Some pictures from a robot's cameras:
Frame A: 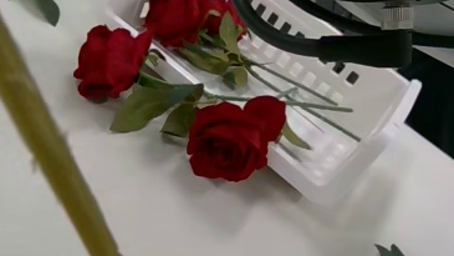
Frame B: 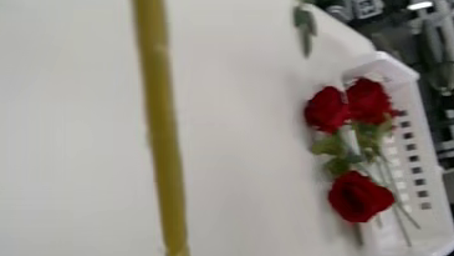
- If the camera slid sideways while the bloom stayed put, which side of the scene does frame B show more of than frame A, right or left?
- Left.
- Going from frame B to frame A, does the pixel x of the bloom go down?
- Yes.
